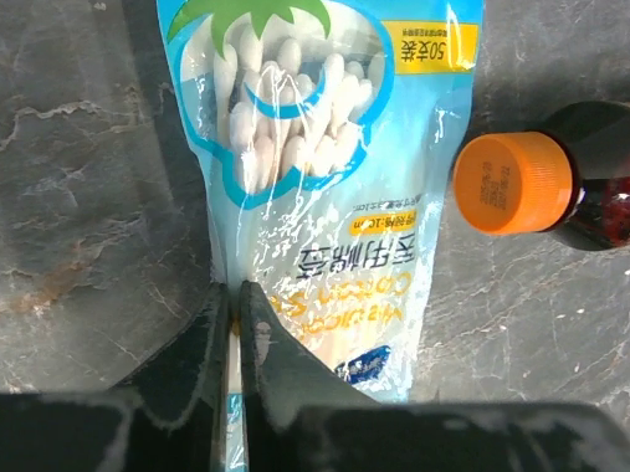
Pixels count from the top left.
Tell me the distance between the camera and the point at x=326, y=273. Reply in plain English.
Approximately 6.2 inches.
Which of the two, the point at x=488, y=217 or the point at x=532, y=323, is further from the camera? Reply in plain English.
The point at x=532, y=323 is further.
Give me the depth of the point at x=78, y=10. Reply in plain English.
The depth is 4.5 inches.
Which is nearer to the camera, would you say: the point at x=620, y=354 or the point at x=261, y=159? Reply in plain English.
The point at x=261, y=159.
